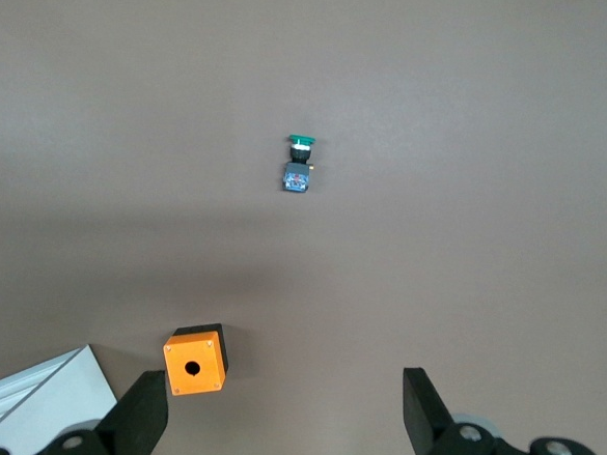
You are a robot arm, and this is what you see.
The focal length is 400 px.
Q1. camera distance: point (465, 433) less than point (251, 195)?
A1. Yep

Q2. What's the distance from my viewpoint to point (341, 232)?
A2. 60.5 centimeters

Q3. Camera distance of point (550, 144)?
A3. 58.2 centimeters

